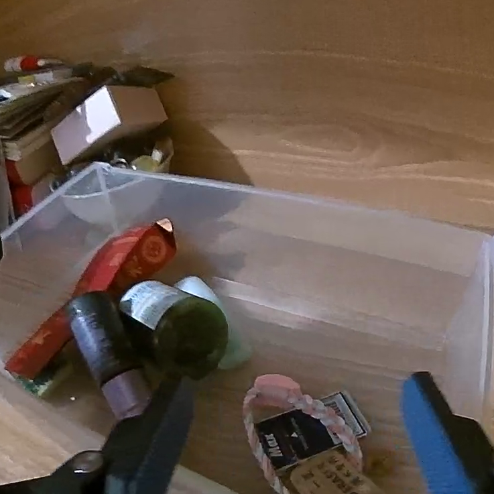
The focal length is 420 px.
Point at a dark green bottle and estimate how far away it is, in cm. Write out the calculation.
Position in the image: (181, 330)
Endpoints: (157, 365), (185, 292)
Apparent span = √((185 − 157)² + (365 − 292)²) = 78 px
True span ≈ 3.7 cm
Distance = focal length × true span / apparent span = 420 × 3.7 / 78 = 19.9 cm
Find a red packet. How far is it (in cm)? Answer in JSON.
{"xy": [140, 252], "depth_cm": 23.8}
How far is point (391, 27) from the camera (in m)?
0.244
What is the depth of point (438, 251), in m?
0.205
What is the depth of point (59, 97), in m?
0.254
